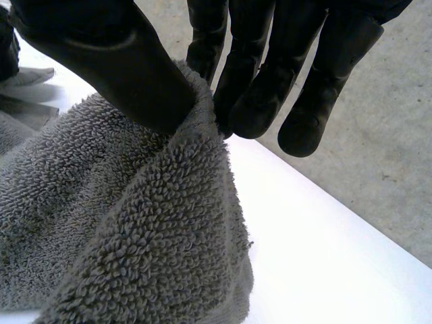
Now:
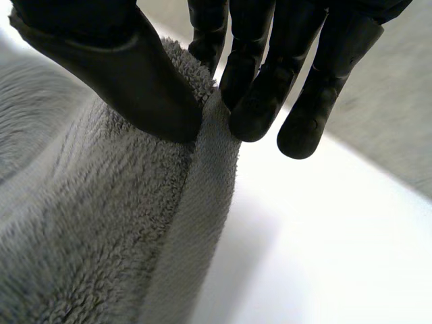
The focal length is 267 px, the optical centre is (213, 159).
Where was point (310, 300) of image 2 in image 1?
[259, 294]
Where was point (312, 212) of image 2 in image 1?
[265, 225]
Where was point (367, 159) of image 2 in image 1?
[314, 182]
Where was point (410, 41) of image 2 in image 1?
[343, 91]
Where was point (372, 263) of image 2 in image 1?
[310, 266]
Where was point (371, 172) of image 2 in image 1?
[316, 193]
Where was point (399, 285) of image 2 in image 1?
[329, 283]
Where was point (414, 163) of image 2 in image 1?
[349, 186]
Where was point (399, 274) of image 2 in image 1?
[330, 274]
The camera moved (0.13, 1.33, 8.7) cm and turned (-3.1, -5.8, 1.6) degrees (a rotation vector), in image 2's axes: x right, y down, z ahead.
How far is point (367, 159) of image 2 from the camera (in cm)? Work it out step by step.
In image 1: (314, 182)
Lens distortion: small
Without the rotation = (314, 182) rotated by (3.1, 5.8, -1.6) degrees = (346, 165)
Parallax in x = 346 - 367 = -21 px
Pixels from centre = 346 - 213 = 133 px
Depth = (focal length · move right - pixels from centre · move ahead) / parallax = (267 · 0.13 - 133 · 8.7) / (-21) = (34.71 - 1157.1) / (-21) = -1122.39 / (-21) = 53.4 cm
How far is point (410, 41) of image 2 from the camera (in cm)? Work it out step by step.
In image 1: (343, 91)
Lens distortion: small
Without the rotation = (343, 91) rotated by (3.1, 5.8, -1.6) degrees = (378, 67)
Parallax in x = 378 - 410 = -32 px
Pixels from centre = 378 - 213 = 165 px
Depth = (focal length · move right - pixels from centre · move ahead) / parallax = (267 · 0.13 - 165 · 8.7) / (-32) = (34.71 - 1435.5) / (-32) = -1400.79 / (-32) = 43.8 cm
